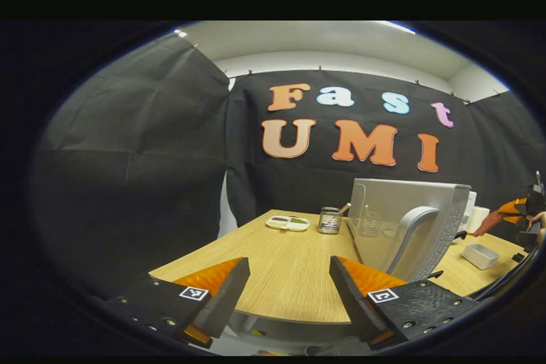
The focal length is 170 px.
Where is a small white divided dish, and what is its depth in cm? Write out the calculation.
Location: (288, 223)
Edges: (266, 220), (309, 225)
Apparent span = √((309 - 266)² + (225 - 220)²) = 43 px
Actual span ≈ 17.1 cm
Depth = focal length · actual span / apparent span = 170 · 17.1 / 43 = 67.6 cm
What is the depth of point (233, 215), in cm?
116.5
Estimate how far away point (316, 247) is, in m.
0.496
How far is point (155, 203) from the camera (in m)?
0.644
